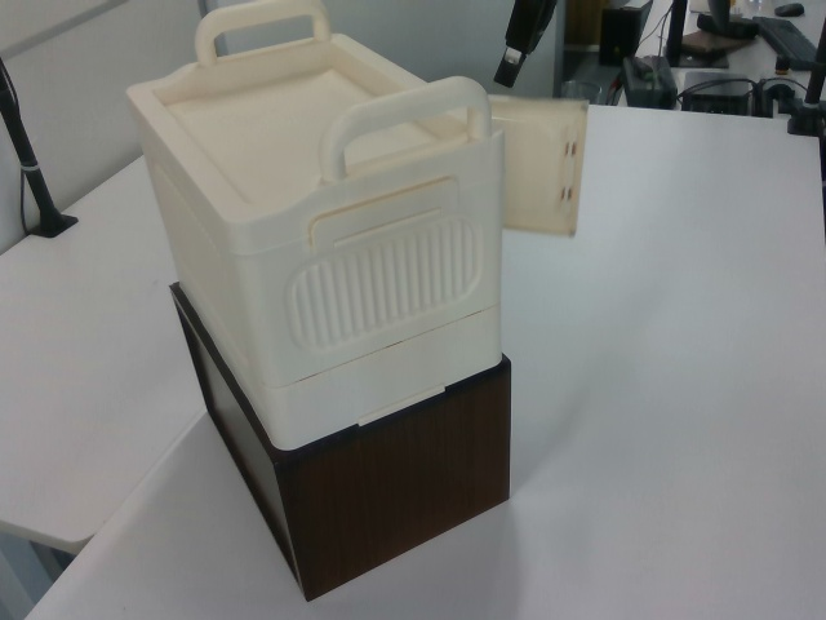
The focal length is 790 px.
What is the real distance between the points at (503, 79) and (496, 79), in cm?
1.1
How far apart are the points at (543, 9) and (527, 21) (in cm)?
4.0
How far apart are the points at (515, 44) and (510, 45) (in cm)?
1.0
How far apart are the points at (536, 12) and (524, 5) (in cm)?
1.4
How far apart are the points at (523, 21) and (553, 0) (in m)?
0.045
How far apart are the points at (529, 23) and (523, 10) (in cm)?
1.5
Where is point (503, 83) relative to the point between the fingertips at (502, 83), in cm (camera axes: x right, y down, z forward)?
0.1, 0.2, -0.7
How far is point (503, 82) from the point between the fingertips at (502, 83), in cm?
0.8
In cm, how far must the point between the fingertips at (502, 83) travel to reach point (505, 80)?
0.8
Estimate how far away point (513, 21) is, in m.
0.817
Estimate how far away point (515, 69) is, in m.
0.864
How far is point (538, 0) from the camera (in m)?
0.791
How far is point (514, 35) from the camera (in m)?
0.833
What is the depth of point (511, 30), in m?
0.826
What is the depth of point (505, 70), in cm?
86.3
